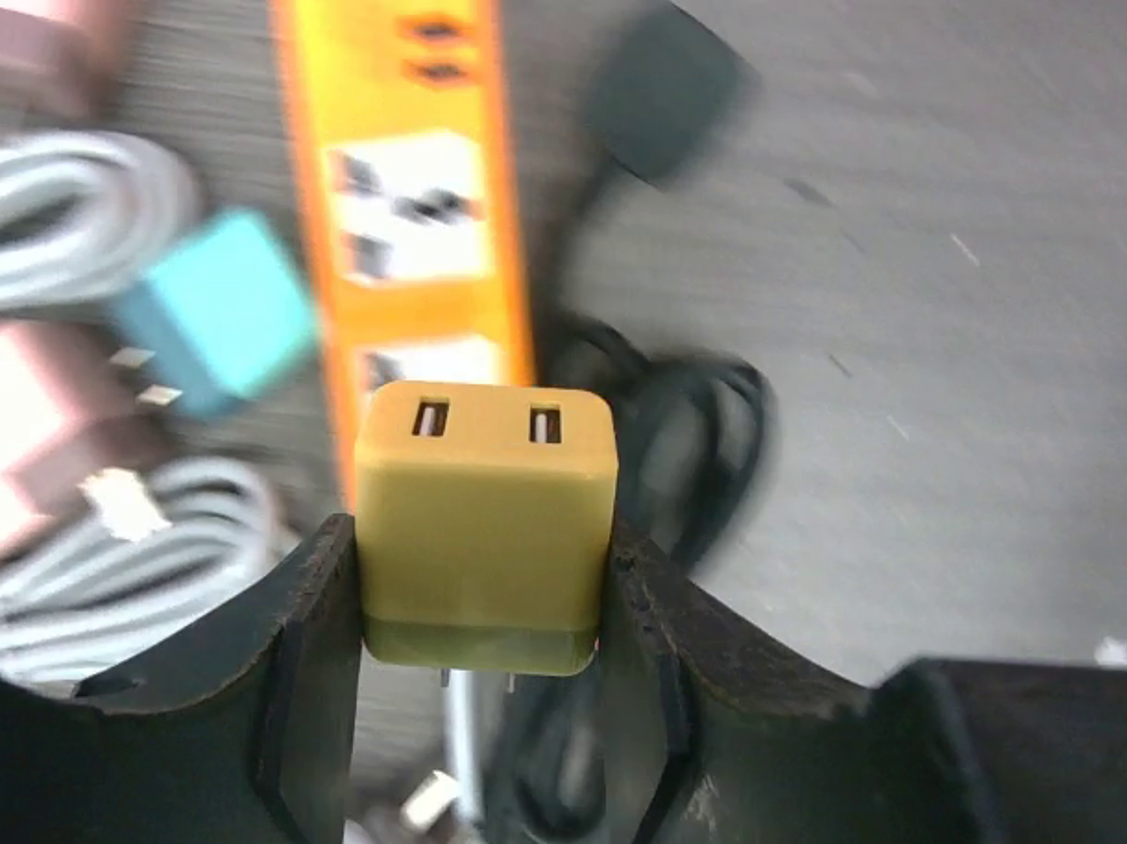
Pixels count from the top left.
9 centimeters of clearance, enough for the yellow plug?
yep
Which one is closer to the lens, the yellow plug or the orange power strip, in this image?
yellow plug
